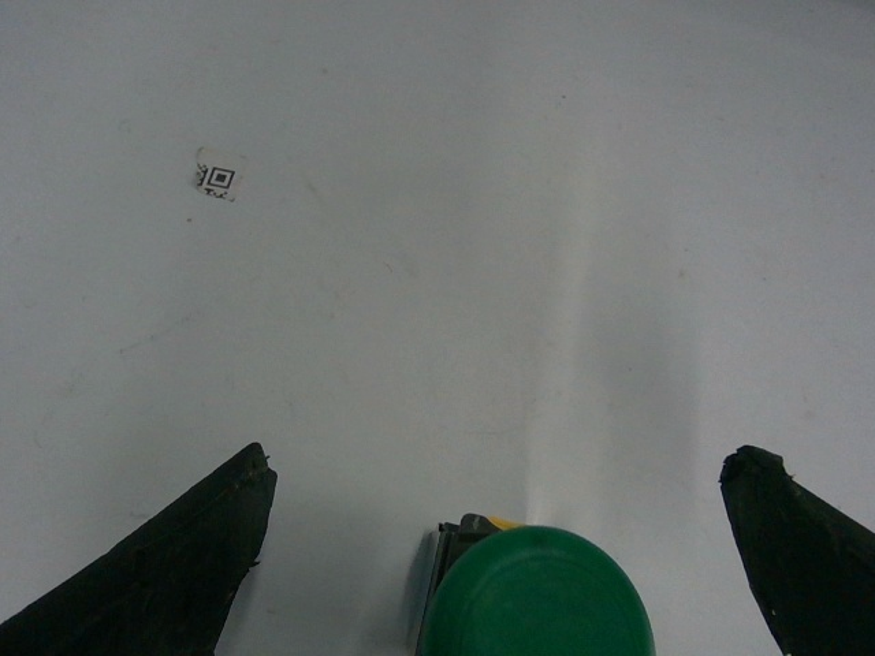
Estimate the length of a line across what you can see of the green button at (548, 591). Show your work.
Physical size ≈ 3.2 cm
Endpoints: (436, 591), (635, 591)
Size in the image = 635 - 436 = 199 px
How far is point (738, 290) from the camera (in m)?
0.20
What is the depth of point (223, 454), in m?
0.16
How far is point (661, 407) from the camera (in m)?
0.18
